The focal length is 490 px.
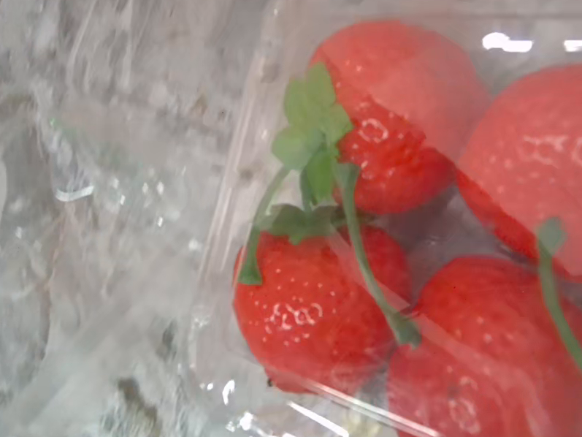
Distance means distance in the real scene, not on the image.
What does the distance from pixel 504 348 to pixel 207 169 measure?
110 millimetres

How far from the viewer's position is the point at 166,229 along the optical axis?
17.2cm

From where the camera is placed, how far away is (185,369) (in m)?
0.156

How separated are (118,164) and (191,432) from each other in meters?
0.096

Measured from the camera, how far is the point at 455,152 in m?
0.106

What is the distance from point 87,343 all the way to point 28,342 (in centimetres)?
3.6

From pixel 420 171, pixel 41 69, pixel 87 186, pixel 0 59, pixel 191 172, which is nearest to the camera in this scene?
pixel 420 171

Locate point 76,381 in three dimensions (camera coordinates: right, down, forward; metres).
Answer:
(-0.078, 0.056, 0.182)

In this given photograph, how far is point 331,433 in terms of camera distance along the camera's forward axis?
0.407ft

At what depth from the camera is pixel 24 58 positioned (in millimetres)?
243

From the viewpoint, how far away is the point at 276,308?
0.348ft

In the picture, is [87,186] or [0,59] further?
[0,59]

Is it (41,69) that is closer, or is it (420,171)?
(420,171)

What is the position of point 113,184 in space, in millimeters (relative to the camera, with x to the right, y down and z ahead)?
(-66, -11, 192)

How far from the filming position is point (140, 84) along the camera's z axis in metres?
0.194

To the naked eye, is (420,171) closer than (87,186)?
Yes

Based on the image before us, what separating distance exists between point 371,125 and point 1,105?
0.209 metres

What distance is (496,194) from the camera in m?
0.096

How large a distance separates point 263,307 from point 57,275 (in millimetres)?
125

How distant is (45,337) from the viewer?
0.645 feet

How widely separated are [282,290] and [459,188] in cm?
4.4

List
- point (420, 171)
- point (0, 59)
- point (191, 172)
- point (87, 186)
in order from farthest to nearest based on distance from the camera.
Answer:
point (0, 59) > point (87, 186) > point (191, 172) > point (420, 171)

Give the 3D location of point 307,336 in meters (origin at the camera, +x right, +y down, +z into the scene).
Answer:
(0.004, 0.024, 0.103)
